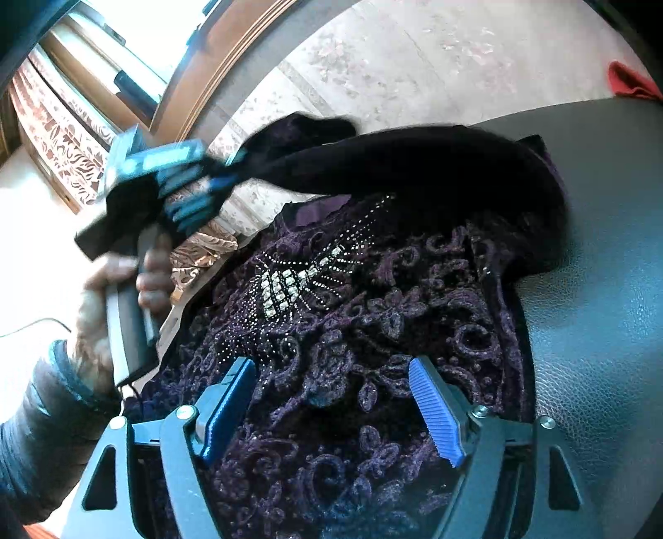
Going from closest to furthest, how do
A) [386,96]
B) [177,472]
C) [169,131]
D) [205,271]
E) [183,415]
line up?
[177,472] → [183,415] → [386,96] → [169,131] → [205,271]

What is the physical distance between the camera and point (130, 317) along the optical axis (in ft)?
0.423

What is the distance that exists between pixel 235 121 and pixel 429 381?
0.535 meters

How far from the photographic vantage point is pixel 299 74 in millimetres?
306

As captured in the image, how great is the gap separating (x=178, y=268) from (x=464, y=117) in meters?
0.862

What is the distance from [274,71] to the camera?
1.009ft

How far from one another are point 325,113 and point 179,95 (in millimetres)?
329

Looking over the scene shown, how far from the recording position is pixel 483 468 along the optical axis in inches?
1.80

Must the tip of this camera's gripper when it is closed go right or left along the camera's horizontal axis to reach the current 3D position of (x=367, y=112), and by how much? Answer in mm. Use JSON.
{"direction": "right", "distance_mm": 56}

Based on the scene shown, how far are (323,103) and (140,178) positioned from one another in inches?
13.41

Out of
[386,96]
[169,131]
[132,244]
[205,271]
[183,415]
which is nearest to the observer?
[183,415]

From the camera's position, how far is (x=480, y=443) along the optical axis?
5.5cm

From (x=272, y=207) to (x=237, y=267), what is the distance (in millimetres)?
244

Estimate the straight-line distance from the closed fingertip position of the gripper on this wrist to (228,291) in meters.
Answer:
0.292

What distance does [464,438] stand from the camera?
0.061 metres

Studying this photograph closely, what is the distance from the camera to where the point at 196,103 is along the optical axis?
37.0cm

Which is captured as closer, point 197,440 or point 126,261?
point 197,440

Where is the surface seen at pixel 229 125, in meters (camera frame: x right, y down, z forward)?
(-0.209, -0.328, 0.416)

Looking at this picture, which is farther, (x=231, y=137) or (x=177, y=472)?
(x=231, y=137)

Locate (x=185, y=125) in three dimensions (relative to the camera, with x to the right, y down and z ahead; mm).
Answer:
(-329, -361, 420)

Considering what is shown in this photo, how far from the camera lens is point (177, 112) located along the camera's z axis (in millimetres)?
391

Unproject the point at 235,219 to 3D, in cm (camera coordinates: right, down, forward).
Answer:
(-26.5, -18.3, 65.6)

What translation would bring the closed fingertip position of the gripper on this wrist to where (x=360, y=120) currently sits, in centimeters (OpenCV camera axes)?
(4.6, -30.8, 22.5)

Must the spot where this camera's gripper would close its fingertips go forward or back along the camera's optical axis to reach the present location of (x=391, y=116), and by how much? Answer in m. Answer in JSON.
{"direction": "forward", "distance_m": 0.202}

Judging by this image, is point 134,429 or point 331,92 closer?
point 134,429

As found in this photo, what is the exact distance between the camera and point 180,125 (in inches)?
16.60

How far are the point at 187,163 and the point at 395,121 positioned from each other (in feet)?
1.111
